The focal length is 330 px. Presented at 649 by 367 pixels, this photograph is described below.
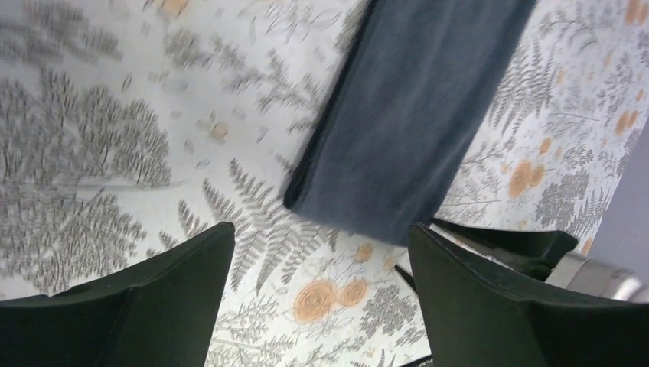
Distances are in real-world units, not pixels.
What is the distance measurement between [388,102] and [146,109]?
157 millimetres

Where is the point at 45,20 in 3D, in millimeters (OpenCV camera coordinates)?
(-114, -67, 132)

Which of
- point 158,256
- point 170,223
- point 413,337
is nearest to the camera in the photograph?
point 158,256

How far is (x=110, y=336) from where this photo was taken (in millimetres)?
65

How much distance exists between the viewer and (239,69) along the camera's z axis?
0.179 m

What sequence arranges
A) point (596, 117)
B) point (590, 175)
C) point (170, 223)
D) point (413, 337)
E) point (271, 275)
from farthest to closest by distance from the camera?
1. point (590, 175)
2. point (596, 117)
3. point (413, 337)
4. point (271, 275)
5. point (170, 223)

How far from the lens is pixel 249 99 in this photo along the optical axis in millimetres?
187

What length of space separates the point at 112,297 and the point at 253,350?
0.683 ft

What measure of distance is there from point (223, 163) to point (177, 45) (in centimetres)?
6.5

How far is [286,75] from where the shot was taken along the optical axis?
0.639ft

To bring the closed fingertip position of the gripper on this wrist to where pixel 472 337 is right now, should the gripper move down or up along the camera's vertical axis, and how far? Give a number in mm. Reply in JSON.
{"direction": "down", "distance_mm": 20}

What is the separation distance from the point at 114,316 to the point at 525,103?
0.398 metres

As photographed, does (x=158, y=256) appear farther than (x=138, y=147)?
No

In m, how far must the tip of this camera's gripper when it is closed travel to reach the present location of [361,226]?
0.119

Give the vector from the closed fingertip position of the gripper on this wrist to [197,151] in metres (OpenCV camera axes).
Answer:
(-0.068, -0.039, 0.031)

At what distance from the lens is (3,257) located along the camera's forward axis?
14.9 cm

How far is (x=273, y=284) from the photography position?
240mm

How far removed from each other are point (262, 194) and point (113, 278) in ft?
0.424

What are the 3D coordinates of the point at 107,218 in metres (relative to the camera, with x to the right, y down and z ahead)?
(-0.112, 0.016, 0.167)

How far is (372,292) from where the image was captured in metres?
0.306

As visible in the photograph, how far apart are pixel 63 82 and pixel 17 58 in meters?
0.016

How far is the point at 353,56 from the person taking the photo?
8.46 inches

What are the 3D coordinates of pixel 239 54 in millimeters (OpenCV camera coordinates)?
(-47, -71, 177)

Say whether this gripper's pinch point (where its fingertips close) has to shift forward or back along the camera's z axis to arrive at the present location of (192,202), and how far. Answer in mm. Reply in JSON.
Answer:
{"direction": "forward", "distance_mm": 39}

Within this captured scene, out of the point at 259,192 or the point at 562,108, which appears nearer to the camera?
the point at 259,192

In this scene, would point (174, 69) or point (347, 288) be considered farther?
point (347, 288)

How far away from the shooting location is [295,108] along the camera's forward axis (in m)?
0.205
